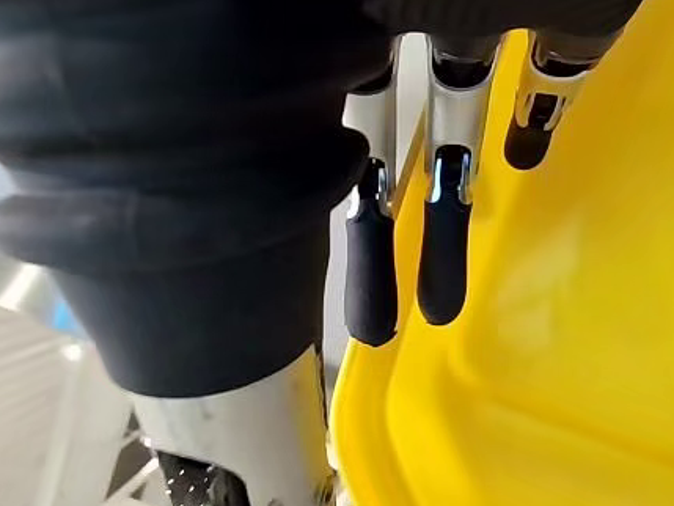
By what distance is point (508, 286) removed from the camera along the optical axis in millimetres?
168

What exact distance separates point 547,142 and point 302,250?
9.3 centimetres

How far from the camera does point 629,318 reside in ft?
0.506

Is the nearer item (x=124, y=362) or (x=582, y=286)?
(x=124, y=362)

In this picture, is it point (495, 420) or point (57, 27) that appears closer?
point (57, 27)

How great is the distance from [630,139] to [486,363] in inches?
3.67

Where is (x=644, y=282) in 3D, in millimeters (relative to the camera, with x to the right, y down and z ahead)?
(106, 10, 153)

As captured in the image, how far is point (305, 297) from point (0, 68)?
0.039 m

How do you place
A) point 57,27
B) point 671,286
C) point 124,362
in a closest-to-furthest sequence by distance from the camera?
point 57,27 < point 124,362 < point 671,286

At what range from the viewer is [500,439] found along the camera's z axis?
169 millimetres

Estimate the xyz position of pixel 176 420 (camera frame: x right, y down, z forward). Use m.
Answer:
(-0.022, 0.023, 0.067)

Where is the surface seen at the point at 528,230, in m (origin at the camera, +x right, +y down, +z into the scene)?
(0.067, -0.008, 0.160)

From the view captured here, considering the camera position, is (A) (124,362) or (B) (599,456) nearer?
(A) (124,362)

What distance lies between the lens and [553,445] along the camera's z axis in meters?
0.164

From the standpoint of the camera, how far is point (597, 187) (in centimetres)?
15.4

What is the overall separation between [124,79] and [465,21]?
43mm

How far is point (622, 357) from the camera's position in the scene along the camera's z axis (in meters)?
0.156

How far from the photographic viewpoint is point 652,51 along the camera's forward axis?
141 mm

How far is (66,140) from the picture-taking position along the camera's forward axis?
0.049 m

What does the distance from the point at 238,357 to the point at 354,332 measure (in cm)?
6.9

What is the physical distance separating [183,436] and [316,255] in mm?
32

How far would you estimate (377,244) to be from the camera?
12.4 centimetres

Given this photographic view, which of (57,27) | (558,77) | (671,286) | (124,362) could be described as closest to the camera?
(57,27)
